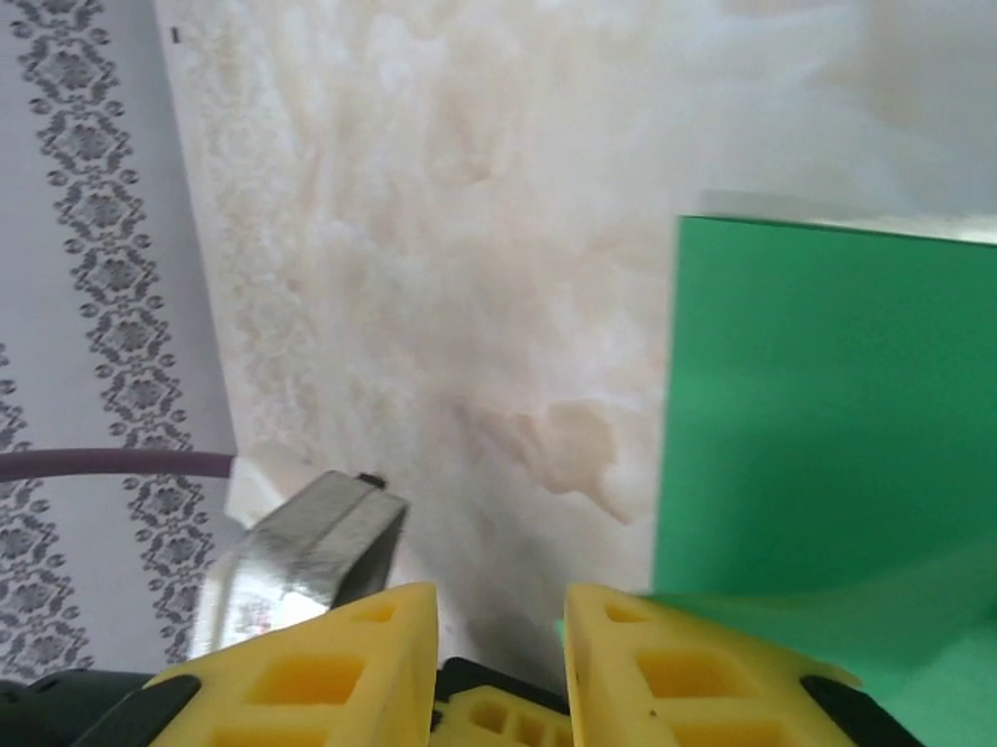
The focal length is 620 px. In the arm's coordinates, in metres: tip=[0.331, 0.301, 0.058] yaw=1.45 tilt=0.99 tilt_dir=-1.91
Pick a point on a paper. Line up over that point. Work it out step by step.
Paper: pixel (826, 405)
Spot straight below the gripper: (710, 521)
Error right in the picture ≈ 0.020 m
Error up in the picture ≈ 0.030 m
Picture right, in the arm's axes = (cos(yaw), sin(yaw)) = (cos(1.45), sin(1.45)) = (0.121, 0.993)
Picture up, in the arm's axes = (-sin(yaw), cos(yaw)) = (-0.993, 0.121)
Move = error right × picture right + error up × picture up = 0.020 × (0.121, 0.993) + 0.030 × (-0.993, 0.121) = (-0.027, 0.023) m
New position = tip + move = (0.331, 0.301) + (-0.027, 0.023) = (0.304, 0.324) m
Distance to move = √((-0.027)² + 0.023²) = 0.035 m
Lined up before the move (within 0.02 m)? 0.035 ≥ 0.02, so no
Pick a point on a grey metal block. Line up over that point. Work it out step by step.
Grey metal block: pixel (313, 545)
Spot straight below the gripper: (710, 521)
Error right in the picture ≈ -0.049 m
Error up in the picture ≈ -0.007 m
Picture right, in the arm's axes = (cos(yaw), sin(yaw)) = (cos(1.45), sin(1.45)) = (0.121, 0.993)
Picture up, in the arm's axes = (-sin(yaw), cos(yaw)) = (-0.993, 0.121)
Move = error right × picture right + error up × picture up = -0.049 × (0.121, 0.993) + (-0.007) × (-0.993, 0.121) = (0.001, -0.050) m
New position = tip + move = (0.331, 0.301) + (0.001, -0.050) = (0.332, 0.251) m
Distance to move = √(0.001² + (-0.050)²) = 0.050 m
Lined up before the move (within 0.02 m)? 0.050 ≥ 0.02, so no
